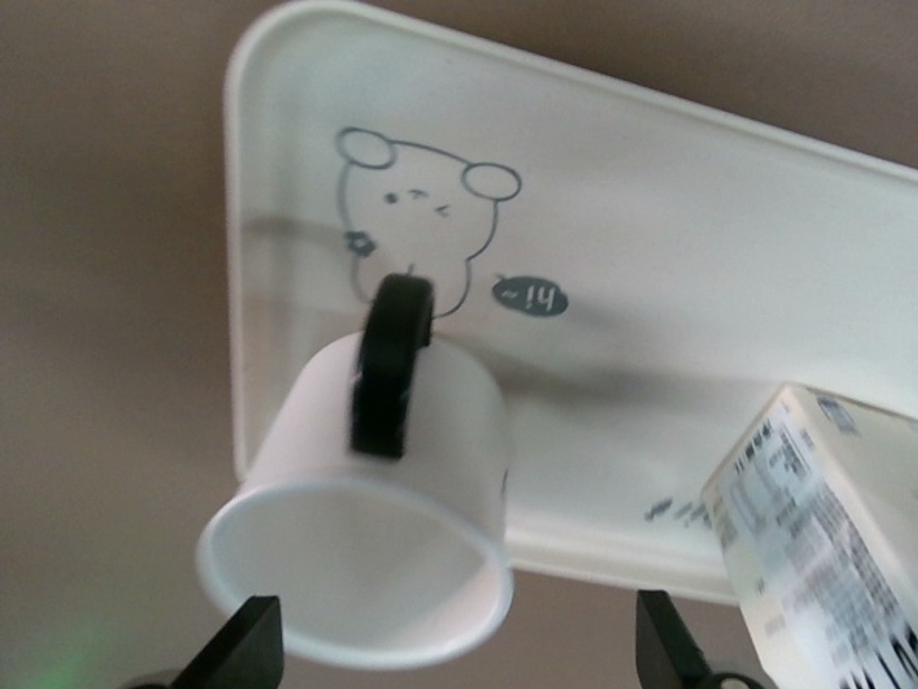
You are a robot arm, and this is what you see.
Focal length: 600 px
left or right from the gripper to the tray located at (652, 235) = right
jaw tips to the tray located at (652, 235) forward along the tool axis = 0.047 m
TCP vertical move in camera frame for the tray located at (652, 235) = up
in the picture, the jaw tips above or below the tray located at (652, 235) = below
